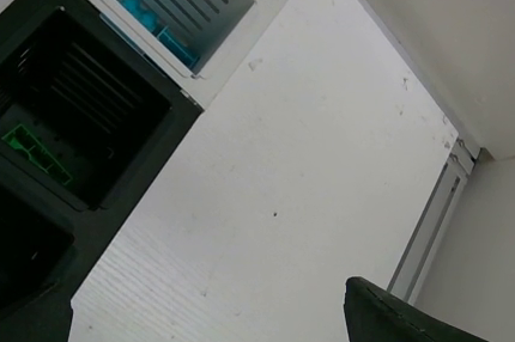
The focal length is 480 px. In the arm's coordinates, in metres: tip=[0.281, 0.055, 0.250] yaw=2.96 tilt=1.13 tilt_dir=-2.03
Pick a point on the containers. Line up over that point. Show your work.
Containers: pixel (152, 160)
Going straight down, the gripper lands at: (59, 305)
Offset right in the image ≈ 0.019 m
Offset up in the image ≈ 0.074 m
Image right, in the arm's axes = (cos(yaw), sin(yaw)) = (cos(2.96), sin(2.96)) = (-0.984, 0.181)
Image up, in the arm's axes = (-sin(yaw), cos(yaw)) = (-0.181, -0.984)
Move = offset right · image right + offset up · image up = 0.019 · (-0.984, 0.181) + 0.074 · (-0.181, -0.984) = (-0.032, -0.069) m
Target = tip + move = (0.281, 0.055) + (-0.032, -0.069) = (0.249, -0.014) m
Length of the move = √((-0.032)² + (-0.069)²) = 0.076 m
Lined up before the move (within 0.02 m)? 0.076 ≥ 0.02, so no
